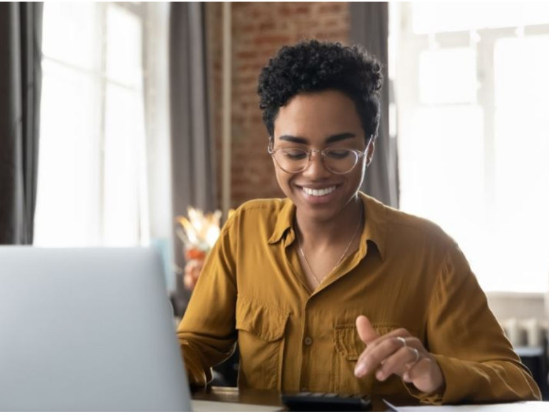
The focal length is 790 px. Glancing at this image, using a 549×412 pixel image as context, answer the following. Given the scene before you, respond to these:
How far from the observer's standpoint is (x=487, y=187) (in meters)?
4.69

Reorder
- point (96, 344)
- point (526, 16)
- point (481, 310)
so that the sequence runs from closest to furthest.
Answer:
point (96, 344)
point (481, 310)
point (526, 16)

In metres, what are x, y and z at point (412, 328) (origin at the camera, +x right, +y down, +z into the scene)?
(0.27, 0.24, 1.51)

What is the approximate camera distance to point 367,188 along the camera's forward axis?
15.0 ft

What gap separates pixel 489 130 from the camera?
4.68 meters

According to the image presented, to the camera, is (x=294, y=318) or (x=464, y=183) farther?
(x=464, y=183)

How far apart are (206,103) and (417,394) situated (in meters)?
3.51

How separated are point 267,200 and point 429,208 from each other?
3229mm

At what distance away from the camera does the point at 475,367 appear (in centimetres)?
129

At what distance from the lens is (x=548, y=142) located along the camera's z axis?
4.58 m

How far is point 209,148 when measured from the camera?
469 cm

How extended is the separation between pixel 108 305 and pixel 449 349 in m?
0.71

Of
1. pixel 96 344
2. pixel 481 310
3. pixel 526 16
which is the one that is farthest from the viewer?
pixel 526 16

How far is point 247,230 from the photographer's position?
1.70 metres

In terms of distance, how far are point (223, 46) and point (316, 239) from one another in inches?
145

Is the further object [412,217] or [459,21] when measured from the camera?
[459,21]

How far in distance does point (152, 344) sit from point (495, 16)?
417 centimetres

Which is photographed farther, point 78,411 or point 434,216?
point 434,216

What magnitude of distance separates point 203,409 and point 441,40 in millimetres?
3991

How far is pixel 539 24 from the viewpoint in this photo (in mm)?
4568

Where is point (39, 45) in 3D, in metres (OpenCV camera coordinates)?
(-0.96, -0.66, 3.22)

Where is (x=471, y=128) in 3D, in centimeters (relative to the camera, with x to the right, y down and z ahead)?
(119, -47, 473)

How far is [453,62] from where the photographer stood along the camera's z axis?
4753 mm
